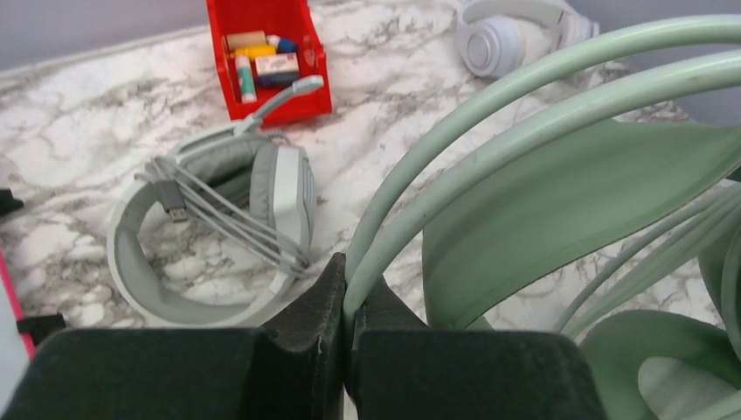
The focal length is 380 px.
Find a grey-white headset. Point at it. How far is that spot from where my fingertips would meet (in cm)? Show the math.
Where the fingertips would meet: at (355, 262), depth ≈ 14.9 cm
Grey-white headset: at (225, 168), depth ≈ 35.0 cm
Forward = object depth - fingertip depth = 35.0 - 14.9 = 20.1 cm
Right of the fingertips ≈ -13.1 cm
Down from the fingertips ≈ -6.1 cm
Straight-line distance = sqrt(forward^2 + right^2 + down^2) = sqrt(20.1^2 + (-13.1)^2 + (-6.1)^2) = 24.8 cm
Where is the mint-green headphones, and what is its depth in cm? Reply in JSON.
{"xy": [579, 177], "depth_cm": 9.1}
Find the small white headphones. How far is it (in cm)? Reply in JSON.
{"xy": [489, 43], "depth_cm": 50.1}
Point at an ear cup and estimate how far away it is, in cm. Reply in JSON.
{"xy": [266, 157], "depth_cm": 34.3}
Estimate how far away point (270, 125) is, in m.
0.47
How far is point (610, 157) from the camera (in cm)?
9.0
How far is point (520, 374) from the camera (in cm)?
3.2
